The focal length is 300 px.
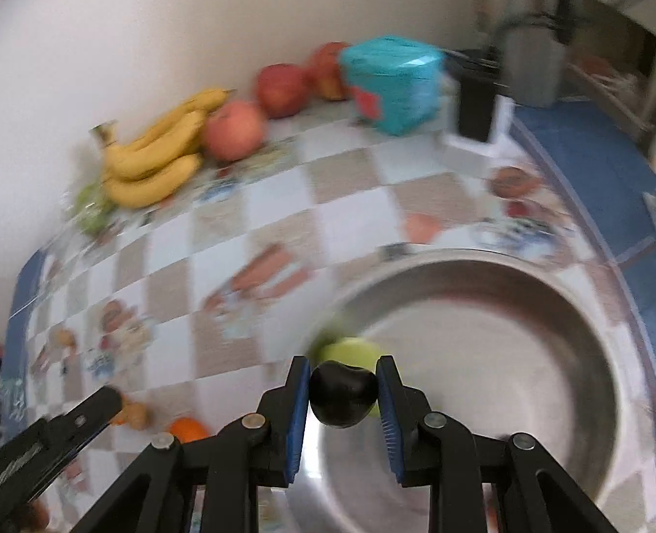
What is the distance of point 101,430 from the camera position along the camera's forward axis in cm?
11.3

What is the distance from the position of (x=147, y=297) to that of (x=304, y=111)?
11.10 inches

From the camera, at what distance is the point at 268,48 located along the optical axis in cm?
32.5

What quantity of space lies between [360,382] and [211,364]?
157mm

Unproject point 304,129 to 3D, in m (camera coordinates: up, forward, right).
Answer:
(0.158, 0.318, -0.028)

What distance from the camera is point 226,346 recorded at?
22.1 centimetres

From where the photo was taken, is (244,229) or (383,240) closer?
(383,240)

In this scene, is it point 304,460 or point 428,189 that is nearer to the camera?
point 304,460

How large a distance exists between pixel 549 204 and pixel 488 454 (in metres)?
0.232

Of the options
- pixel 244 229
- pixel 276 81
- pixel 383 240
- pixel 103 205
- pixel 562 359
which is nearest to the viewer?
pixel 562 359

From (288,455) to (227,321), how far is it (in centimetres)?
17.8

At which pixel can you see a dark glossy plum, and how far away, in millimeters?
[343, 394], 106 millimeters

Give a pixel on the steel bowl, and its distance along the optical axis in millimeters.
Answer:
(511, 343), 166 millimeters

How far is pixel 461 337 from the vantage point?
178mm

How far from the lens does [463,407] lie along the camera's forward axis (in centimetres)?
15.9

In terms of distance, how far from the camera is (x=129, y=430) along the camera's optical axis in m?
0.207

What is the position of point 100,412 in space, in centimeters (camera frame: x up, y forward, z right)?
(-7.7, 11.5, -12.9)

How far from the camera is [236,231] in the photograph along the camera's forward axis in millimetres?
269

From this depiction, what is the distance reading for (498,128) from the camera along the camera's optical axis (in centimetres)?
21.6
